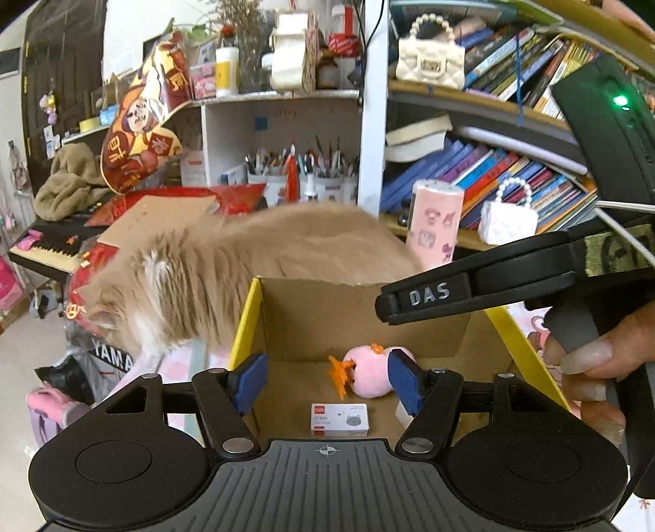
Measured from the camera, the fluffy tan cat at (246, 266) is 376 mm away.
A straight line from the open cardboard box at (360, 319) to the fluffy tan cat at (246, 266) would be 160 mm long.
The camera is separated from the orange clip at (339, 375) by 301 mm.
